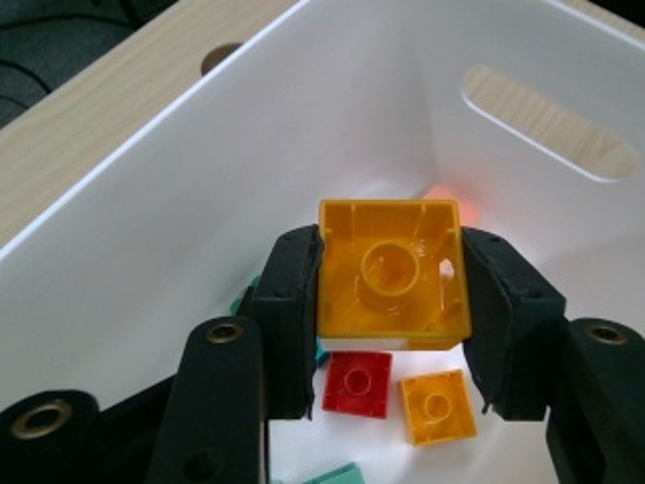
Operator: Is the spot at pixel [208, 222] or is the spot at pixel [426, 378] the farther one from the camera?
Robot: the spot at pixel [426, 378]
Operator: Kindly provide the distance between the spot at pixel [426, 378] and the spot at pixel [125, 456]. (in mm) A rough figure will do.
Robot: about 176 mm
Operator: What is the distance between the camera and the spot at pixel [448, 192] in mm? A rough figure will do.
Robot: about 255 mm
